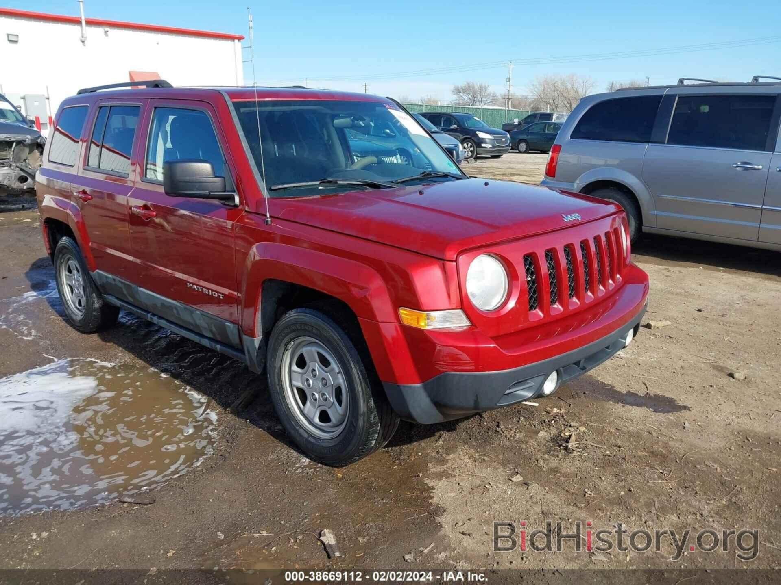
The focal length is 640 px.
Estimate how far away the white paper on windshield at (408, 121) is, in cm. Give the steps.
Edges: (388, 107), (421, 136)
Real size ≈ 31.5 cm
Size in pixels = sqrt((421 - 388)^2 + (136 - 107)^2) = 44 px
Distance from the camera = focal length * real size / size in pixels = 640 * 31.5 / 44 = 458.2 cm
